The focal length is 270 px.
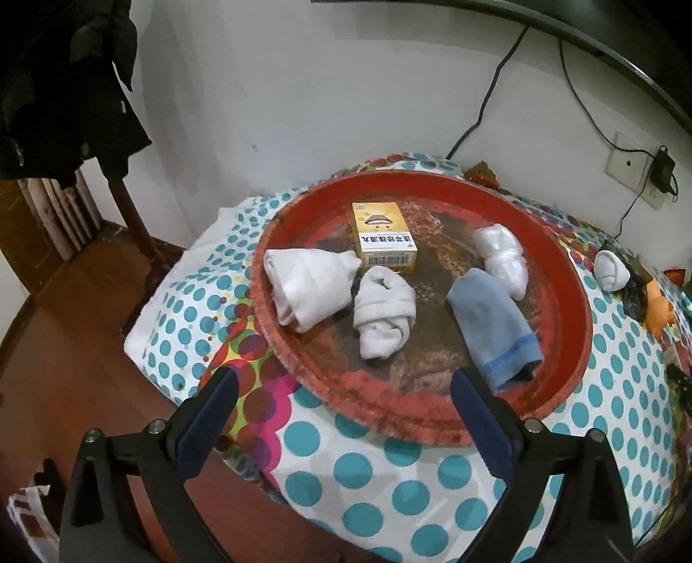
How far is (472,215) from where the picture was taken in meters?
0.321

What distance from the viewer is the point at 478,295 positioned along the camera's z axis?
0.604 feet

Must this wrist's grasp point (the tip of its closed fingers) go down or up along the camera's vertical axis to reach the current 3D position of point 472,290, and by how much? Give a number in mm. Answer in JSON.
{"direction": "up", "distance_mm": 37}

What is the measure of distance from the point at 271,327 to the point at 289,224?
135 millimetres

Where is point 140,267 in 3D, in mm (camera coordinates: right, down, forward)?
(-1165, -153, 1192)

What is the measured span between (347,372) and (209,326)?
10.10 inches

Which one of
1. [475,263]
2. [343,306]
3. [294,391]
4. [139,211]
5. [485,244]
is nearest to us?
[294,391]

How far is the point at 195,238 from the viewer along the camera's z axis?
3.247 ft

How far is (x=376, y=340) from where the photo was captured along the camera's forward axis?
0.597ft

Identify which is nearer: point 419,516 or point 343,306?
point 419,516

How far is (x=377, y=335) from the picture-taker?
0.183 metres

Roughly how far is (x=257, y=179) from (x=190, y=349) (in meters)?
0.478

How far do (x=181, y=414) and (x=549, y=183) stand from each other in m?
0.548

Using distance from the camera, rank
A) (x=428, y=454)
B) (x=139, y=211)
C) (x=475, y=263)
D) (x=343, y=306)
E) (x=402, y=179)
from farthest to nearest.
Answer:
(x=139, y=211), (x=402, y=179), (x=475, y=263), (x=343, y=306), (x=428, y=454)

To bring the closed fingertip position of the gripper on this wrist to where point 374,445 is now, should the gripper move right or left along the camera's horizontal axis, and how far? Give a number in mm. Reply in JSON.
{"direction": "right", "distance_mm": 19}

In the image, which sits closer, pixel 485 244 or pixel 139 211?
pixel 485 244

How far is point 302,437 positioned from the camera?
15.7 centimetres

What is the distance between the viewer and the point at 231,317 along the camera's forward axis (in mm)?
358

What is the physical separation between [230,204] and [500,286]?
78.2cm

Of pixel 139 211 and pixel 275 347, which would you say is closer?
pixel 275 347

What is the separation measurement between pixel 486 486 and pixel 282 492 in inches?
5.35

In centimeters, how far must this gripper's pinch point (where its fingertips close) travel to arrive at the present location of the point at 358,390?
5.8

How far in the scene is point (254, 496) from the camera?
0.607 m

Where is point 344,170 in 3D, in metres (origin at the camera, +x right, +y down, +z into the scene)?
(-0.001, -0.250, 0.500)

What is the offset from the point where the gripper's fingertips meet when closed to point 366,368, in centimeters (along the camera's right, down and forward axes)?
(1.6, 1.9, 5.9)

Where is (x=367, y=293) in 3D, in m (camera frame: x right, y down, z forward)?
(0.017, -0.001, 0.194)

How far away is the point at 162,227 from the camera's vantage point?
1057 mm
